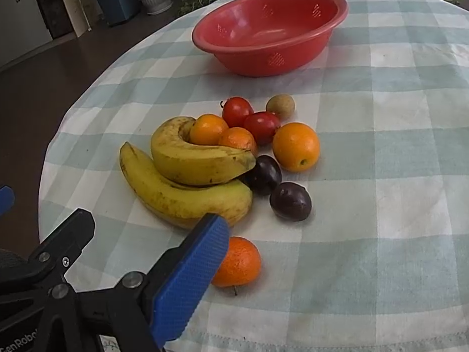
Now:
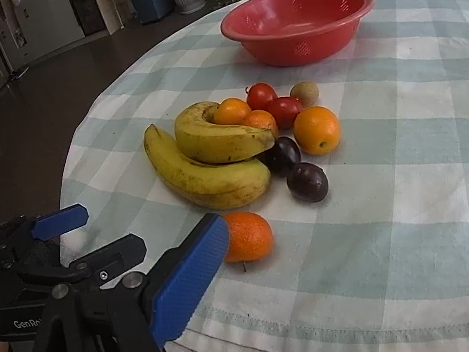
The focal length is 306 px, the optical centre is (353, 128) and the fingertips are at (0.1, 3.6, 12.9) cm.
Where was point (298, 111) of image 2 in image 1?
[276, 128]
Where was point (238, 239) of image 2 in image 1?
[227, 266]
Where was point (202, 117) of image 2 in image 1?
[178, 136]
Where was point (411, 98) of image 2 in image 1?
[387, 109]
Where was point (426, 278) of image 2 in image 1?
[413, 292]
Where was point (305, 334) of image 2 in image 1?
out of view
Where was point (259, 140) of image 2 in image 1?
[240, 162]
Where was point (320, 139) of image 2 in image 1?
[301, 157]
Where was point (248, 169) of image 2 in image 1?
[230, 191]
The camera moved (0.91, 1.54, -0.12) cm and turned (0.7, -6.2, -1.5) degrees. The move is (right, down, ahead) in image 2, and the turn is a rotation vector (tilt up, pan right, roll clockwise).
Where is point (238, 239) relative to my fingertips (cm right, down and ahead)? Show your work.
Same point in image 1: (227, 266)
Lens distortion: too large to triangulate
Depth ≈ 16.2 cm
Right of the camera ≈ -6.8 cm
Down from the camera ≈ 6.5 cm
From the fingertips = (right, down, depth) − fingertips = (-6.8, 6.5, 16.2) − (0.1, 3.6, 12.9) = (-6.9, 2.9, 3.3) cm
Between the fingers? no
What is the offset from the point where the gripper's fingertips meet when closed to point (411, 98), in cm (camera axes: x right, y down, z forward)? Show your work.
Same point in image 1: (387, 109)
Lens distortion: small
With the camera's turn undone = (387, 109) rotated by (-0.7, 6.2, 1.5) degrees = (421, 114)
Parallax in y = 114 − 98 = 16 px
Pixels from centre = 114 − 128 = -14 px
Depth = (focal length × move down − pixels from centre × move ahead) / parallax = (306 × 1.54 − (-14) × (-0.12)) / 16 = (471.24 − 1.68) / 16 = 469.56 / 16 = 29.3 cm
Right of the camera = (x − centre x) × depth / focal length = (411 − 353) × 29.3 / 306 = 5.6 cm
Down from the camera = (y − centre y) × depth / focal length = (98 − 128) × 29.3 / 306 = -2.9 cm
From the fingertips = (right, down, depth) − fingertips = (5.6, -2.9, 29.3) − (0.1, 3.6, 12.9) = (5.5, -6.5, 16.4) cm
Between the fingers? no
